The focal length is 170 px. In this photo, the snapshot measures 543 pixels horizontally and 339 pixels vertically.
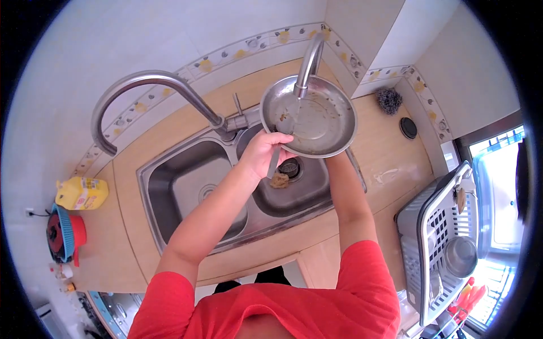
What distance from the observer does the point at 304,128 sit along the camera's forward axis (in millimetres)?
353

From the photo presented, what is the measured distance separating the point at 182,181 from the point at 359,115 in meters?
0.701

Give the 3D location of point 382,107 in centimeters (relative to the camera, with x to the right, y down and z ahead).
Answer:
(37.4, -23.4, 42.4)

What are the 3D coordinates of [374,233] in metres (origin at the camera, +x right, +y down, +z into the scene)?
(0.217, 0.107, 0.284)

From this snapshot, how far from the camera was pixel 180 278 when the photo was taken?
20.6 centimetres

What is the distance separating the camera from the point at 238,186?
0.987 ft

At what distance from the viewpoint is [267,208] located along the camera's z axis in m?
0.591

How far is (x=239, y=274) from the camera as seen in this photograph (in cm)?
45.7

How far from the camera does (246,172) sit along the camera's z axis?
0.982 ft

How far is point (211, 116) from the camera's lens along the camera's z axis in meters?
0.373

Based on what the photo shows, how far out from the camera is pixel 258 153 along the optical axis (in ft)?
0.966

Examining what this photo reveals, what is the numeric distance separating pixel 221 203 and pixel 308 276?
338 mm

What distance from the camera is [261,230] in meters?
0.474

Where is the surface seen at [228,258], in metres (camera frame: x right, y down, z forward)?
(-0.109, 0.230, 0.464)
